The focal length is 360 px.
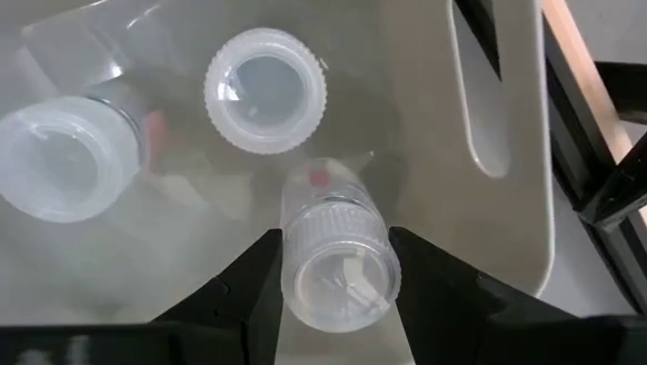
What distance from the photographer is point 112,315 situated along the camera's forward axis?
17.0 cm

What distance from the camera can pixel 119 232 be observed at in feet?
0.521

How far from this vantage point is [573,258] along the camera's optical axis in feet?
0.690

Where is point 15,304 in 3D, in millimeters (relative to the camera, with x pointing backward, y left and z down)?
(-161, 144, 57)

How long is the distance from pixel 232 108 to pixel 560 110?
0.154 metres

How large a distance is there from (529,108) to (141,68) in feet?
0.438

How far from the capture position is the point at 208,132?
15.2 centimetres

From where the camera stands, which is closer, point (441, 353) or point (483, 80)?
point (441, 353)

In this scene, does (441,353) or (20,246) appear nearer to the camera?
(441,353)

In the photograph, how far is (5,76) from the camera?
0.434 ft

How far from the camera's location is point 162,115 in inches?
5.74

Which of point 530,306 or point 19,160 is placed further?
point 19,160

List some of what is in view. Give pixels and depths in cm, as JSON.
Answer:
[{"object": "white cap", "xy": [338, 270], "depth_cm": 9.0}]

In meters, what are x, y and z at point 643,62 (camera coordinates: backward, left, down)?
(-0.176, -0.151, -0.057)

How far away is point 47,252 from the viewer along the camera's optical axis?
0.156m

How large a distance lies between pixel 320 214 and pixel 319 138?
6.6 centimetres

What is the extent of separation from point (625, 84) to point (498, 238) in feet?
0.401

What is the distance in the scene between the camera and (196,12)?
134 mm
